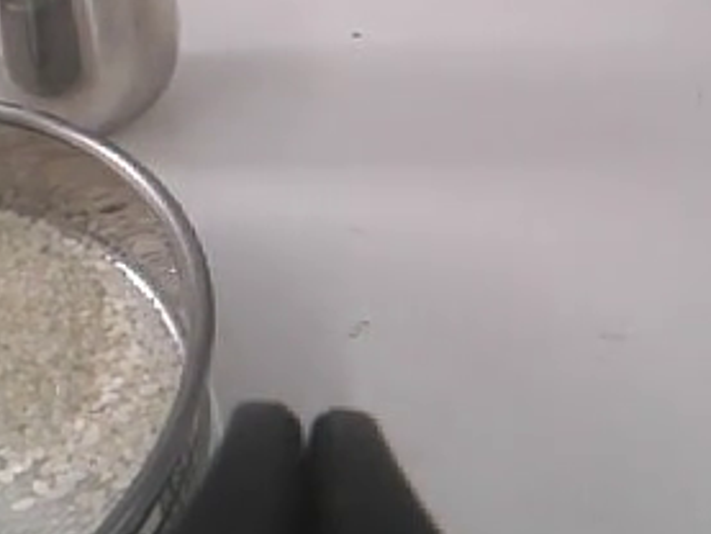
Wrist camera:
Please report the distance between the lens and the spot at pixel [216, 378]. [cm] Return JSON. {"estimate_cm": 34.7}
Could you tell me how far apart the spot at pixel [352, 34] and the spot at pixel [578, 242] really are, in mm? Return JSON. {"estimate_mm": 143}
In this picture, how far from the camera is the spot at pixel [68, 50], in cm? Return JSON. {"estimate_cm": 39.6}
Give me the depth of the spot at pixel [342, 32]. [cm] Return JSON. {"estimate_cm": 48.3}
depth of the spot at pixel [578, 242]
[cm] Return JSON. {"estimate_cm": 38.6}
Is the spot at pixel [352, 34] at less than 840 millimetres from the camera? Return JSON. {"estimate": true}
